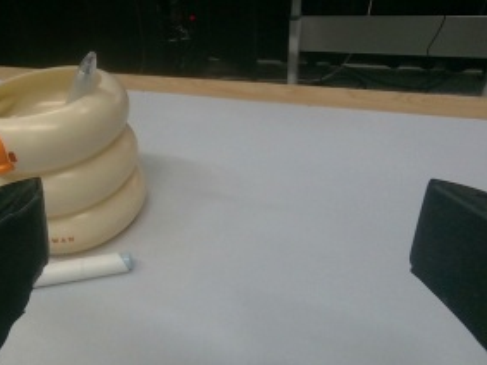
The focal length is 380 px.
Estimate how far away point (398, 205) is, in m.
0.253
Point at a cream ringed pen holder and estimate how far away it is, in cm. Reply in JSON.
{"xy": [31, 135], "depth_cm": 19.2}
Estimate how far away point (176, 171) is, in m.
0.314
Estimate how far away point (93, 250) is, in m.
0.248
